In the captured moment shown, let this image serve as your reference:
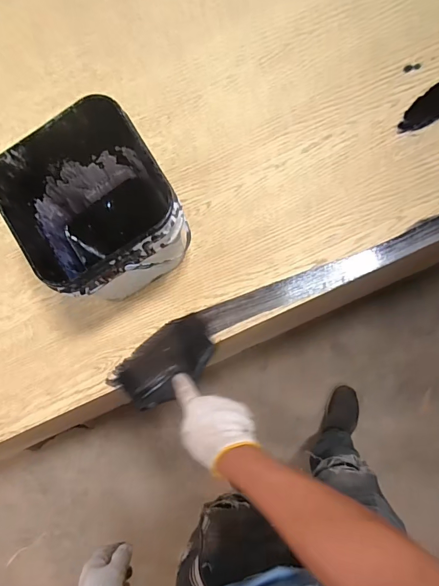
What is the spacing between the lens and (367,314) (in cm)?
127.3

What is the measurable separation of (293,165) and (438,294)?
0.818m

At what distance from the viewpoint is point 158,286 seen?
0.687 metres

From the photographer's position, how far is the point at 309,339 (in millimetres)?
1242

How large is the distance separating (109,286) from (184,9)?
517 mm

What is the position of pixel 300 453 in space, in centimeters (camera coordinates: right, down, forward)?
(26.3, 52.6, 122.0)

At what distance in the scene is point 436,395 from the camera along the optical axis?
122.7cm

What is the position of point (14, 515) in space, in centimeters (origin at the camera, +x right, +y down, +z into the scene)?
(-72.3, 78.7, 124.4)

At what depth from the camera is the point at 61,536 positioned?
48.71 inches

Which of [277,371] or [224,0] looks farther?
[277,371]

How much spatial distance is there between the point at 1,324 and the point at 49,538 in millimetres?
979

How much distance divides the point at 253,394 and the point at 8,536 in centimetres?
100.9

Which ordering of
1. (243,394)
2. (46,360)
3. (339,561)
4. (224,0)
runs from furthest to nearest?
1. (243,394)
2. (224,0)
3. (46,360)
4. (339,561)

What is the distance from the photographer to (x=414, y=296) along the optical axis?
126.6 centimetres

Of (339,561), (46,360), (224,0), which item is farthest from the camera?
(224,0)

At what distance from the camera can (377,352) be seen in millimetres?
1273

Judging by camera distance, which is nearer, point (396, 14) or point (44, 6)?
point (396, 14)

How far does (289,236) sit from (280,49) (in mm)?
322

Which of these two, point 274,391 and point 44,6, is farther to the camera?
point 274,391

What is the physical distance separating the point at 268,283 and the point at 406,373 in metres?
0.828

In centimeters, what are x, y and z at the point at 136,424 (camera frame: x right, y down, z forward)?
(-27.5, 44.2, 123.1)

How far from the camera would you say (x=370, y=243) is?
0.664 metres

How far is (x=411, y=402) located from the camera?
4.046ft
